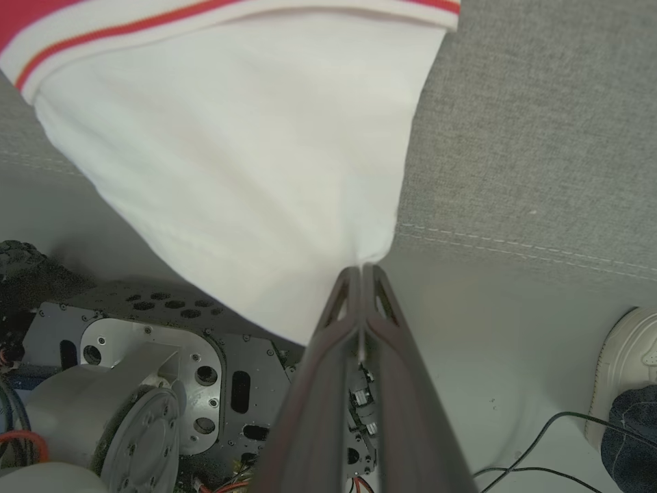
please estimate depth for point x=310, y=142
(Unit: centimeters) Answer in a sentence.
In this image, the depth of point x=310, y=142 is roughly 11.1 centimeters.

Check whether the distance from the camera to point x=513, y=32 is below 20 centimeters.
Yes.

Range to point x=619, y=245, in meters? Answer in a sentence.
Looking through the camera, point x=619, y=245 is about 0.140 meters away.

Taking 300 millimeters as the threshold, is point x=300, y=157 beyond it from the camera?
No.

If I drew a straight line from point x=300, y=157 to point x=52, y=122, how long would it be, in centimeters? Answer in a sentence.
Measured point to point, point x=300, y=157 and point x=52, y=122 are 8.1 centimeters apart.

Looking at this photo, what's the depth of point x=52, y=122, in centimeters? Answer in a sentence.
In camera coordinates, point x=52, y=122 has a depth of 11.1 centimeters.

